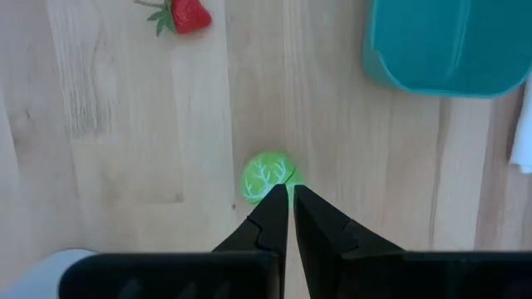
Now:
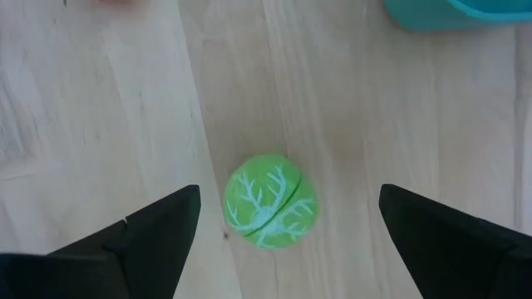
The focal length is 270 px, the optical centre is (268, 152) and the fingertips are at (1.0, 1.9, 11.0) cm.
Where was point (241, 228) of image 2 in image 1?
[251, 197]
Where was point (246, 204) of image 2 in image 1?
[258, 181]
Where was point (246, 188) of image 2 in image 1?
[260, 170]
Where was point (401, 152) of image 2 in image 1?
[364, 159]
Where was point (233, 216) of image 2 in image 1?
[248, 188]
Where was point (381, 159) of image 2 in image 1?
[350, 163]
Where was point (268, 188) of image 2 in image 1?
[274, 172]
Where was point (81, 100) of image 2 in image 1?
[146, 97]
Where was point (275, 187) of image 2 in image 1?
[279, 172]
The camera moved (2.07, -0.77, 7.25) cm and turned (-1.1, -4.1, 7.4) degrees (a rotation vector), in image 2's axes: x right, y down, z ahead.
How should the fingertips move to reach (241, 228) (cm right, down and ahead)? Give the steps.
Match in image 1: (251, 197)
Lens distortion: small
Corrected for the turn = (251, 197) rotated by (1.1, 4.1, -7.4) degrees = (276, 192)
Parallax in y = 192 − 228 = -36 px
Pixels from centre = 192 − 152 = 40 px
Depth = (focal length × move down − pixels from centre × move ahead) / parallax = (270 × (-0.77) − 40 × 7.25) / (-36) = (-207.9 − 290) / (-36) = -497.9 / (-36) = 13.8 cm
Right of the camera = (x − centre x) × depth / focal length = (241 − 268) × 13.8 / 270 = -1.4 cm
Down from the camera = (y − centre y) × depth / focal length = (228 − 152) × 13.8 / 270 = 3.9 cm
From the fingertips = (right, down, depth) − fingertips = (-1.4, 3.9, 13.8) − (1.0, 1.9, 11.0) = (-2.4, 2.0, 2.8) cm
Between the fingers? no
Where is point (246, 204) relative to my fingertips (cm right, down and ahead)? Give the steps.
Match in image 1: (258, 181)
Lens distortion: small
Corrected for the turn = (258, 181) rotated by (1.1, 4.1, -7.4) degrees = (281, 176)
Parallax in x = 281 − 246 = 35 px
Pixels from centre = 281 − 268 = 13 px
Depth = (focal length × move right − pixels from centre × move ahead) / parallax = (270 × 2.07 − 13 × 7.25) / 35 = (558.9 − 94.25) / 35 = 464.65 / 35 = 13.3 cm
Right of the camera = (x − centre x) × depth / focal length = (246 − 268) × 13.3 / 270 = -1.1 cm
Down from the camera = (y − centre y) × depth / focal length = (204 − 152) × 13.3 / 270 = 2.6 cm
From the fingertips = (right, down, depth) − fingertips = (-1.1, 2.6, 13.3) − (1.0, 1.9, 11.0) = (-2.1, 0.7, 2.3) cm
Between the fingers? no
